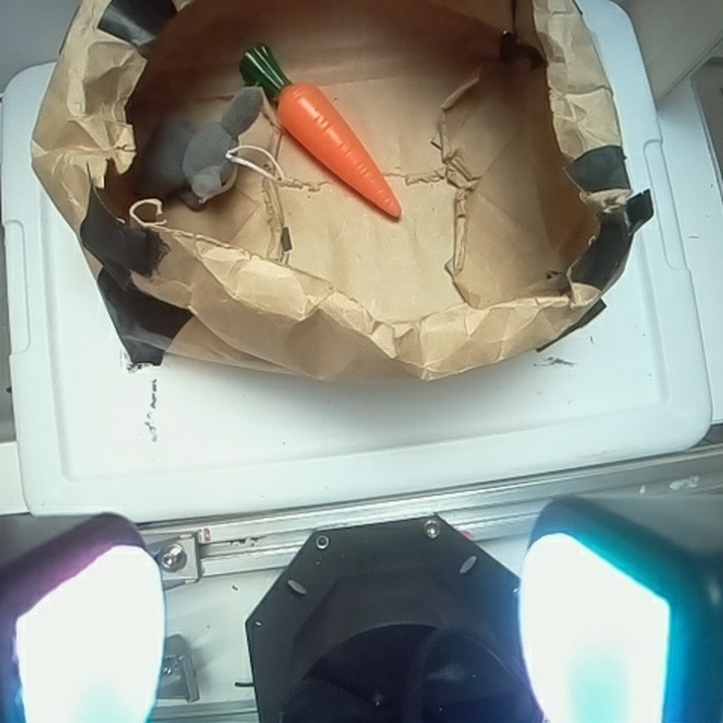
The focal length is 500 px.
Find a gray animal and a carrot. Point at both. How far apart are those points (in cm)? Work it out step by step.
Gray animal: pixel (189, 164), depth ~ 26.3 cm
Carrot: pixel (309, 116), depth ~ 28.7 cm
Gap in the image plane ~ 7.4 cm
Depth gap = 28.7 - 26.3 = 2.4 cm
Total distance = sqrt(gap in the image plane**2 + depth gap**2) = sqrt(7.4**2 + 2.4**2) = 7.8 cm
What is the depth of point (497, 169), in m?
0.294
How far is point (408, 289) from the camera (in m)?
0.295
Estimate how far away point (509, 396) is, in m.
0.292
